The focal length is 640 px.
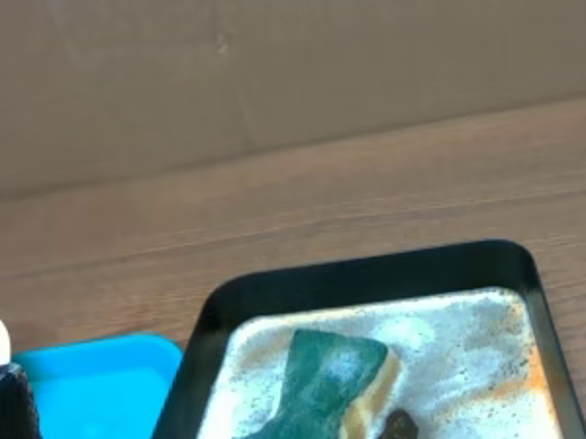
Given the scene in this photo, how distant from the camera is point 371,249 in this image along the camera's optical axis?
456 mm

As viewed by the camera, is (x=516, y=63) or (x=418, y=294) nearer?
(x=418, y=294)

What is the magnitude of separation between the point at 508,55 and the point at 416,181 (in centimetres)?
15.8

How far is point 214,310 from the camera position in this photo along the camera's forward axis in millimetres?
377

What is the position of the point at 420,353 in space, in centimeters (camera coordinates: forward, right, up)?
(33.5, 6.7, -7.0)

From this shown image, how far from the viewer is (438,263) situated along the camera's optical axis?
0.366 metres

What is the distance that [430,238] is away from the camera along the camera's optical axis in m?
0.448

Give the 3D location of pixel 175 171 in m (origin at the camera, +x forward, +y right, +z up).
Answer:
(0.678, -0.122, 0.052)

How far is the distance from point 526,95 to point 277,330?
14.23 inches

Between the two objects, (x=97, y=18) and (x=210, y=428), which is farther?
(x=97, y=18)

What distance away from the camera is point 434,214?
1.547 ft

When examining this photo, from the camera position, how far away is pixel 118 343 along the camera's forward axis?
16.12 inches

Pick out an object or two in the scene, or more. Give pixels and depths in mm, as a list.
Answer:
- green-topped sponge (300, 418): 293 mm

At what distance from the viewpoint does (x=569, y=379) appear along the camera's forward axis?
0.289 m

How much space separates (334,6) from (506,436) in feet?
1.336

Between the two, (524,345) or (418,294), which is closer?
(524,345)

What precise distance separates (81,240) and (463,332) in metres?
0.383

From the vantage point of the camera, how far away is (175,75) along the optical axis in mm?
624
